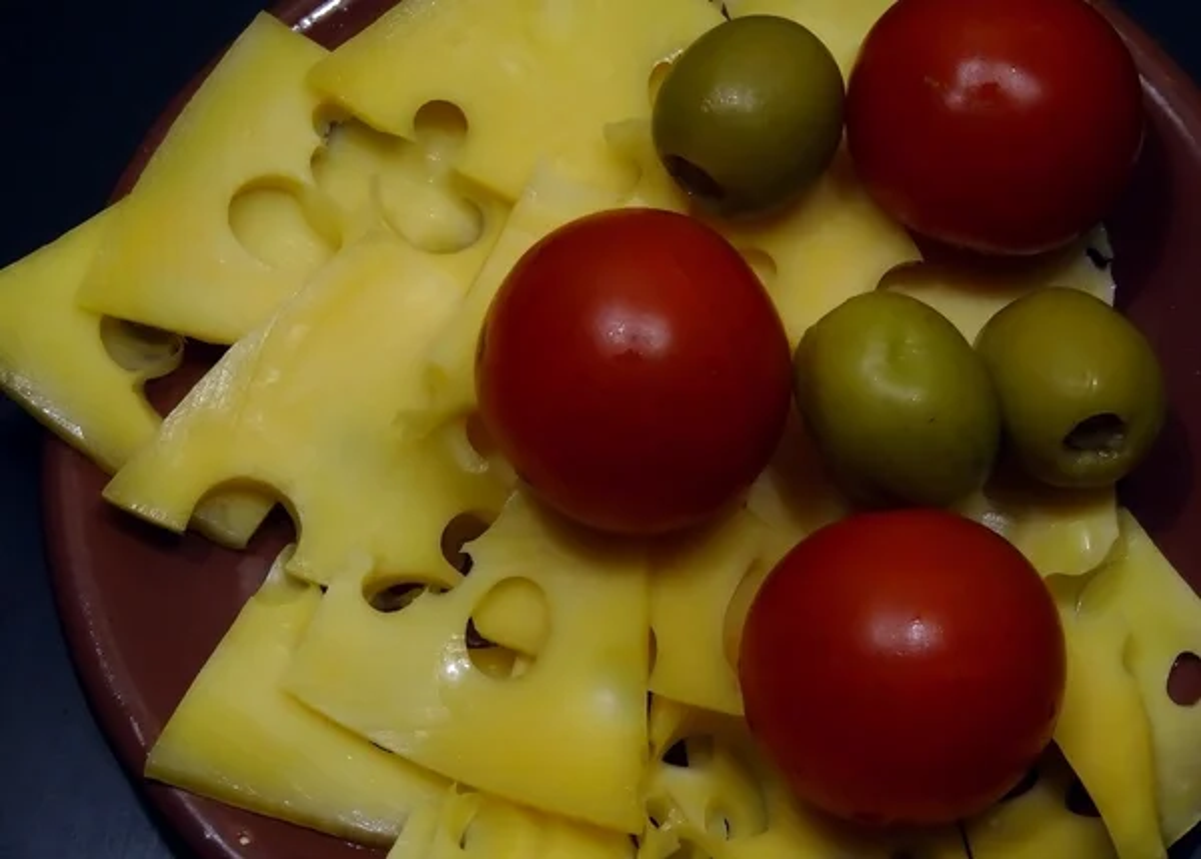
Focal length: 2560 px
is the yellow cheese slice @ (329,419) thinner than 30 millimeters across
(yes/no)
no

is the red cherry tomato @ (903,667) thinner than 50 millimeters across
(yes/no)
yes

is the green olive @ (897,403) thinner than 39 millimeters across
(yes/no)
yes

